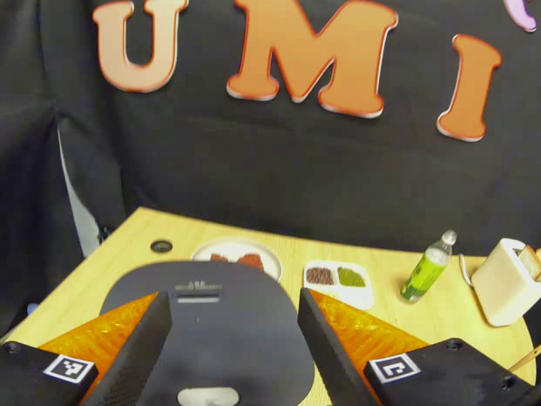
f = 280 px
depth to the round plate located at (233, 252)	64.3 cm
the surface at (308, 34) camera depth	49.0 cm
lens-to-green bottle located at (427, 268) distance	50.1 cm
front-most of the surface at (345, 378), the white two-part dish located at (338, 281)	The surface at (345, 378)
the surface at (64, 144) z distance from camera	78.1 cm
